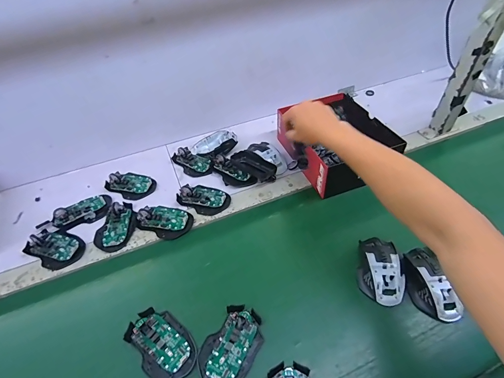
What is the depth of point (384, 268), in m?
0.473
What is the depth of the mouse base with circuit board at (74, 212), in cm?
61.8
